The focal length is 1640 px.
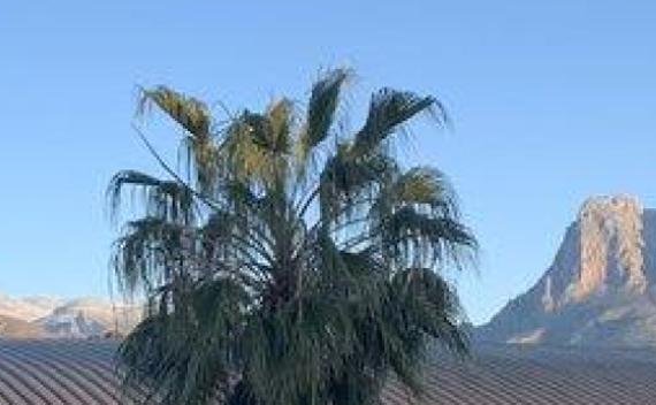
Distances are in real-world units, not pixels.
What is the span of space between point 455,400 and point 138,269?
21038 millimetres

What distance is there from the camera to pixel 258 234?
23701 mm

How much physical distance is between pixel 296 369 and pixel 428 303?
2.28 meters

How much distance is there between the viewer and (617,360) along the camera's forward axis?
173 feet

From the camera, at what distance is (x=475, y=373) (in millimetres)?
46534

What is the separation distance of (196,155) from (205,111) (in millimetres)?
732

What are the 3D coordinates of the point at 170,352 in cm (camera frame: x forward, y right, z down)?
(2363, -224, 215)

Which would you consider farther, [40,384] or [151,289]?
[40,384]

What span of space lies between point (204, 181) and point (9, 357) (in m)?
20.0

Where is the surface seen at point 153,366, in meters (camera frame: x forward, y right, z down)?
(24.17, -2.55, 2.40)

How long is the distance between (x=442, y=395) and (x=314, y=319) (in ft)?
68.7

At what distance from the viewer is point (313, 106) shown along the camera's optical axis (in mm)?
24358

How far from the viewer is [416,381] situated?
24369 mm

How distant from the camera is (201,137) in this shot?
24.2 meters

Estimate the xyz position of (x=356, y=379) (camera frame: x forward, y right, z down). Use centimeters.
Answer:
(2385, 41, 257)

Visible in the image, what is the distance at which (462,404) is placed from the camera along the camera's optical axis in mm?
42909

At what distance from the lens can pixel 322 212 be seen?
23.9m

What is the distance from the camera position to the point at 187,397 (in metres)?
23.2

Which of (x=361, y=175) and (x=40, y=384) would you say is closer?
(x=361, y=175)

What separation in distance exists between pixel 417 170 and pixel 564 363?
27.9 metres

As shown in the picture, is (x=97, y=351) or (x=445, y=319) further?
(x=97, y=351)
